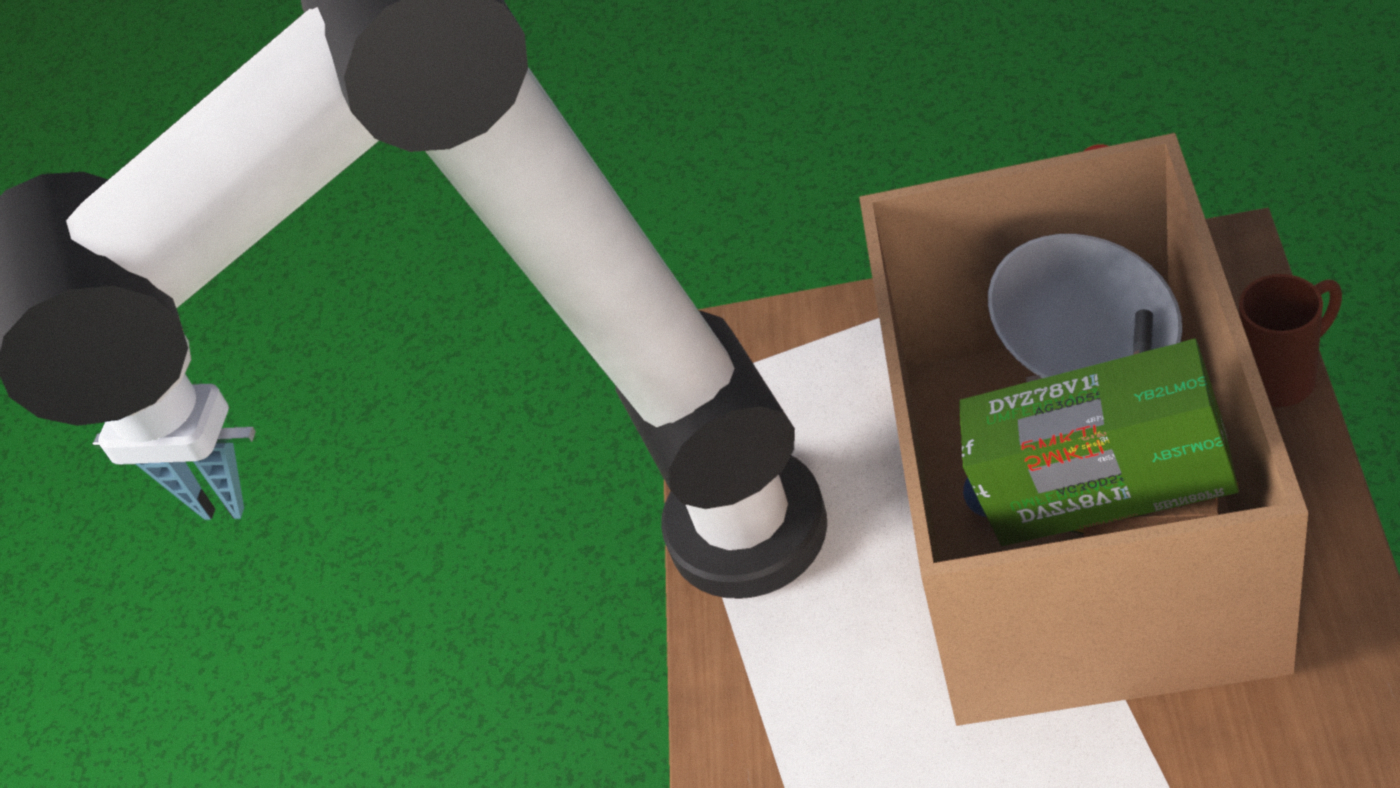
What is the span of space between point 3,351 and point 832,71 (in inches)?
97.21

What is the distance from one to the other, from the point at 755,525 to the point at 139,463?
0.504m

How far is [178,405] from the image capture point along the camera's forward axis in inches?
43.18

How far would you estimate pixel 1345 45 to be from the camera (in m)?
2.995

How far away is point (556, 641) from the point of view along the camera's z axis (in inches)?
101.65

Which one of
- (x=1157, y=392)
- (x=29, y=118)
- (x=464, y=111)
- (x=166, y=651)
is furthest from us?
(x=29, y=118)

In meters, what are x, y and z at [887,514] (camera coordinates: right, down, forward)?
(0.164, 0.105, 1.451)

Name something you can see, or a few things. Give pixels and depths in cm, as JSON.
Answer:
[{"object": "box", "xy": [1097, 444], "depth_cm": 114.0}, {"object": "mug", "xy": [1289, 349], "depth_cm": 136.9}]

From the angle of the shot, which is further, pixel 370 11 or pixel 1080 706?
pixel 1080 706

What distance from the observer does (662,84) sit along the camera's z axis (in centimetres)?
336.4

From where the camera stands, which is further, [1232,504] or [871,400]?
[871,400]

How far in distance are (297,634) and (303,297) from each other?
77.5cm

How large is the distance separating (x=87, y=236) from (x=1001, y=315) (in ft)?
2.278

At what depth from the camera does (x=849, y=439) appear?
1511mm

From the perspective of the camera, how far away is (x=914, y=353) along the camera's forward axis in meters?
1.531

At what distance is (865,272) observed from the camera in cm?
291.7

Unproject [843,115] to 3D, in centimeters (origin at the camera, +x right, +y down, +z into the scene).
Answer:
(27.5, -53.3, 318.3)

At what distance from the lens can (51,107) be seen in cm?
381.0
